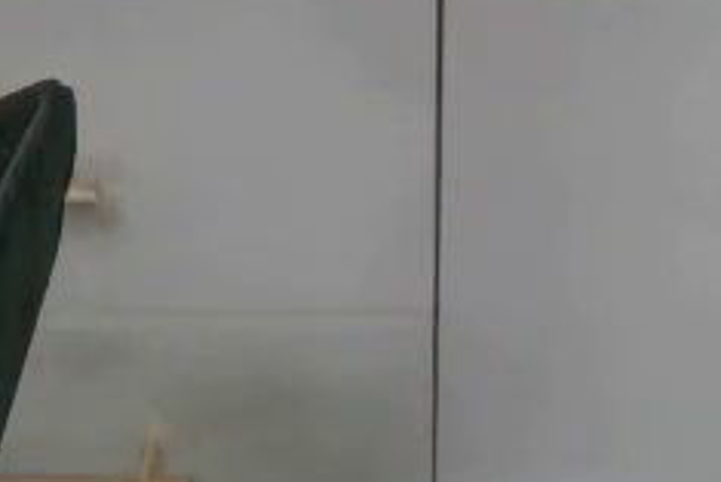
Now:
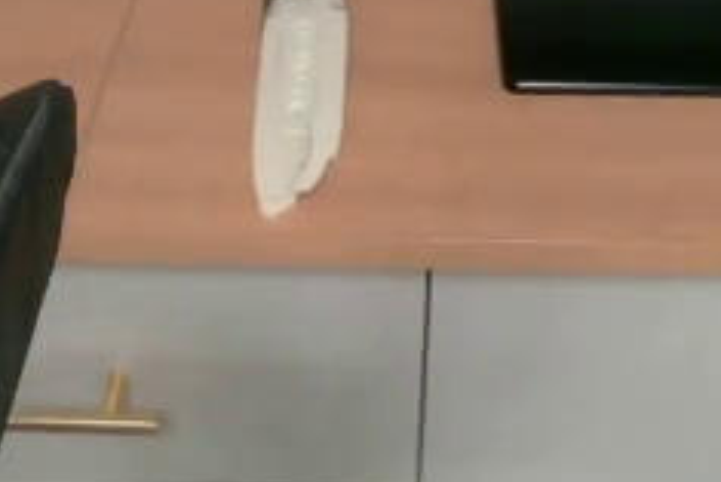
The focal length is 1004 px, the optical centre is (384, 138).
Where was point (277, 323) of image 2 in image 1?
[245, 38]
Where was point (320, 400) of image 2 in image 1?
[309, 175]
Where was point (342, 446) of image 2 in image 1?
[340, 252]
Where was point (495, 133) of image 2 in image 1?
out of view
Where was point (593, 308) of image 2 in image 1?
out of view
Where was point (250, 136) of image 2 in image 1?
out of view
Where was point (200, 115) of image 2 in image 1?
out of view
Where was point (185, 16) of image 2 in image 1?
out of view
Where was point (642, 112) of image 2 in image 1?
out of view
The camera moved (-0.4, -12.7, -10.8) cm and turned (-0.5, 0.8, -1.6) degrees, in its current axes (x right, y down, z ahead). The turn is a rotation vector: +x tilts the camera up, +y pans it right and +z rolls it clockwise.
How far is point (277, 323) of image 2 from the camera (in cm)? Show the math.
In image 1: (245, 38)
Lens distortion: small
With the camera's turn undone = (245, 38) rotated by (0.5, -0.8, 1.6) degrees = (234, 25)
Disparity in y = 25 − 323 = -298 px
Pixels from centre = 25 − 138 = -113 px
Depth = (focal length × move down − pixels from centre × move ahead) ÷ disparity = (1004 × (-12.7) − (-113) × (-10.8)) ÷ (-298) = (-12750.8 − 1220.4) ÷ (-298) = -13971.2 ÷ (-298) = 46.9 cm
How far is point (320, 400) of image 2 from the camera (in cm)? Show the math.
In image 1: (309, 175)
Lens distortion: small
With the camera's turn undone = (309, 175) rotated by (0.5, -0.8, 1.6) degrees = (294, 164)
Disparity in y = 164 − 400 = -236 px
Pixels from centre = 164 − 138 = 26 px
Depth = (focal length × move down − pixels from centre × move ahead) ÷ disparity = (1004 × (-12.7) − 26 × (-10.8)) ÷ (-236) = (-12750.8 − (-280.8)) ÷ (-236) = -12470 ÷ (-236) = 52.8 cm
